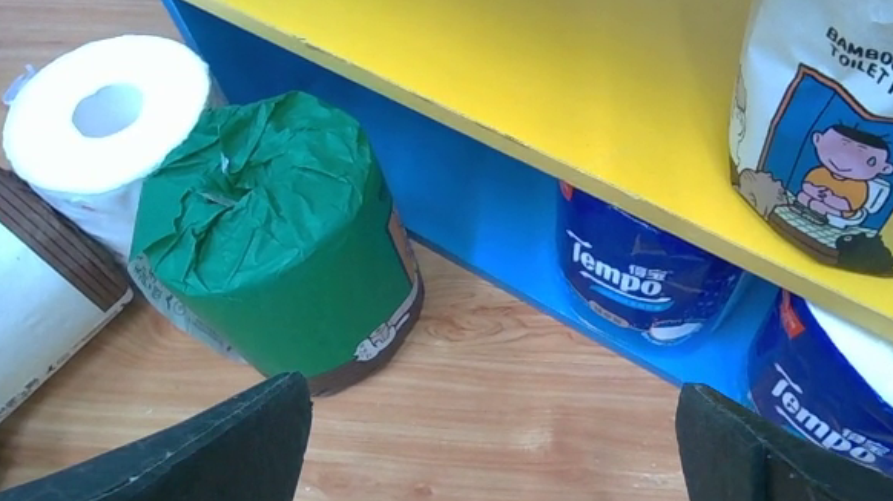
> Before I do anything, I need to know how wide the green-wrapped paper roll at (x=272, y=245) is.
0.149 m
